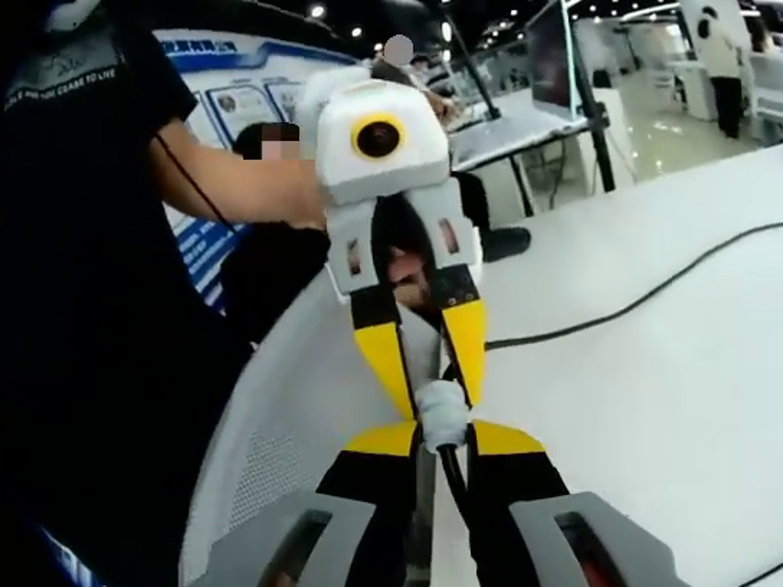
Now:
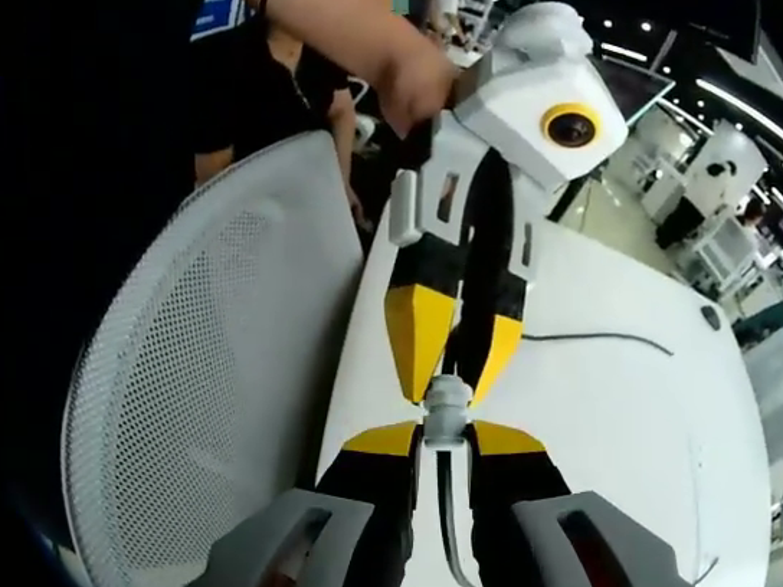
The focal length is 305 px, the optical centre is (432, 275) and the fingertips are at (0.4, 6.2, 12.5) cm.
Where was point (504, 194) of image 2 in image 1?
[410, 215]
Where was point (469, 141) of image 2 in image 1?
[357, 208]
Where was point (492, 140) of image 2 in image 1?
[365, 194]
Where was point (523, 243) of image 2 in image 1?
[445, 238]
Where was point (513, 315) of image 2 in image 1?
[464, 300]
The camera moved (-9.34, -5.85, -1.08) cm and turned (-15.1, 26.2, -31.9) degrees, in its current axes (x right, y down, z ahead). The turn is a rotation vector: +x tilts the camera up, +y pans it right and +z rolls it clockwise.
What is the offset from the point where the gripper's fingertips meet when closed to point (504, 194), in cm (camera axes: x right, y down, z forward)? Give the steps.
Same point in image 1: (410, 215)
Lens distortion: small
Without the rotation = (410, 215) rotated by (15.1, -26.2, 31.9) degrees = (324, 67)
Shift in x = 324 − 504 = -180 px
Pixels from centre = 324 − 432 = -108 px
Depth = (focal length × move right − pixels from centre × move ahead) ÷ shift = (305 × (-9.34) − (-108) × (-1.08)) ÷ (-180) = (-2848.7 − 116.64) ÷ (-180) = -2965.34 ÷ (-180) = 16.5 cm
Right of the camera ≈ 4.1 cm
Down from the camera ≈ -4.6 cm
Offset = (right, down, depth) − fingertips = (4.1, -4.6, 16.5) − (0.4, 6.2, 12.5) = (3.7, -10.8, 4.0) cm
If I closed now, would that point be between the fingertips? no
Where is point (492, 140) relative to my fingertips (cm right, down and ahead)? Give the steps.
Same point in image 1: (365, 194)
Lens distortion: small
Without the rotation = (365, 194) rotated by (15.1, -26.2, 31.9) degrees = (281, -7)
Shift in x = 281 − 492 = -211 px
Pixels from centre = 281 − 432 = -151 px
Depth = (focal length × move right − pixels from centre × move ahead) ÷ shift = (305 × (-9.34) − (-151) × (-1.08)) ÷ (-211) = (-2848.7 − 163.08) ÷ (-211) = -3011.78 ÷ (-211) = 14.3 cm
Right of the camera ≈ 3.1 cm
Down from the camera ≈ -6.9 cm
Offset = (right, down, depth) − fingertips = (3.1, -6.9, 14.3) − (0.4, 6.2, 12.5) = (2.7, -13.1, 1.8) cm
If I closed now, would that point be between the fingertips? no
